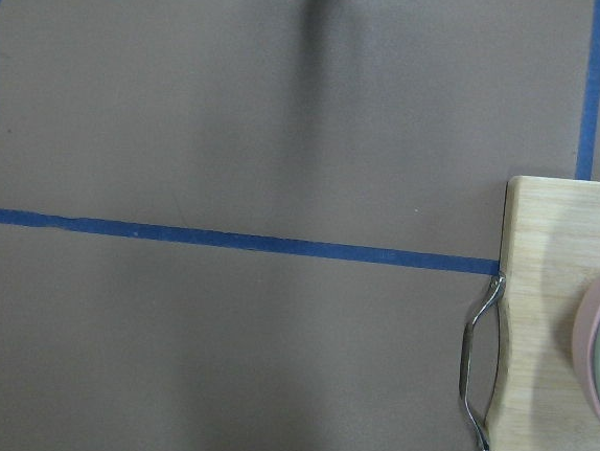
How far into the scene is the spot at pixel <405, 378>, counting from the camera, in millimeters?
around 319 mm
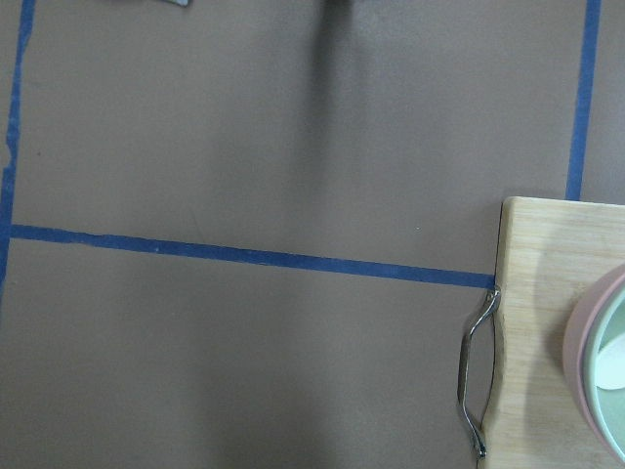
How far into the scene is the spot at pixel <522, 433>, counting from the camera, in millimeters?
around 302 mm
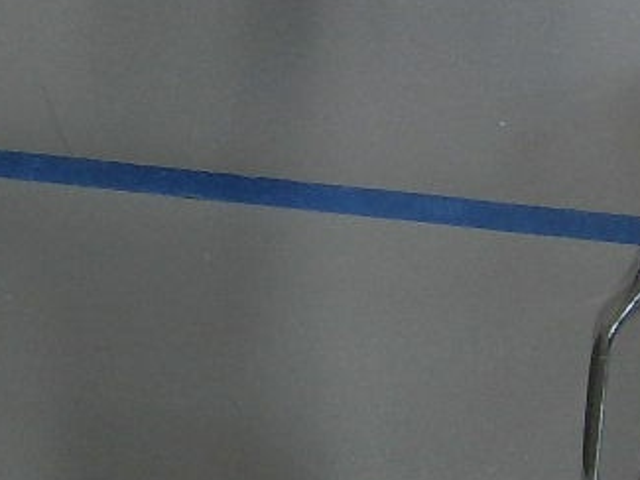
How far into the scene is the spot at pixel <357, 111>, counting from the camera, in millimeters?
around 317 mm
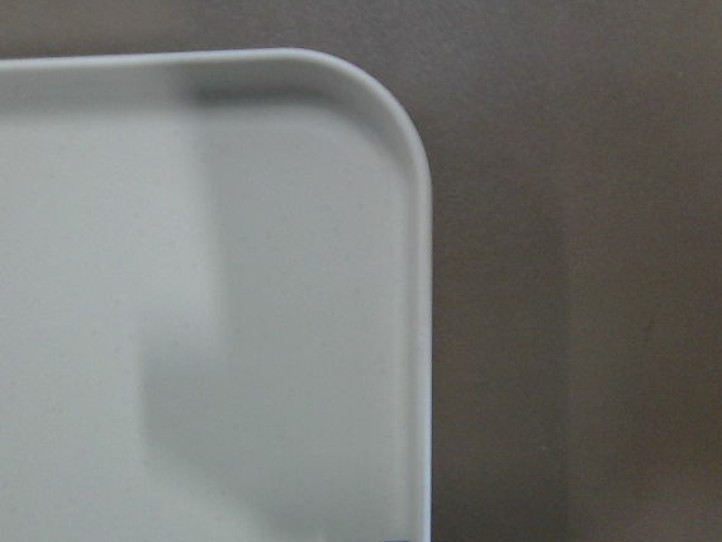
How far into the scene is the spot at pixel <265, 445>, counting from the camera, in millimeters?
around 165 mm
